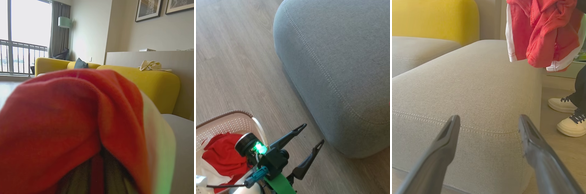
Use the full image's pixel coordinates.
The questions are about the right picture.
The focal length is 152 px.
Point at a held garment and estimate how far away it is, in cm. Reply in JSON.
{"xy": [544, 29], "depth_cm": 20.0}
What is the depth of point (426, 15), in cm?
114.9
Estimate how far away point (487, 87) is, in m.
0.46
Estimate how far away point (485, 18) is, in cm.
138.6
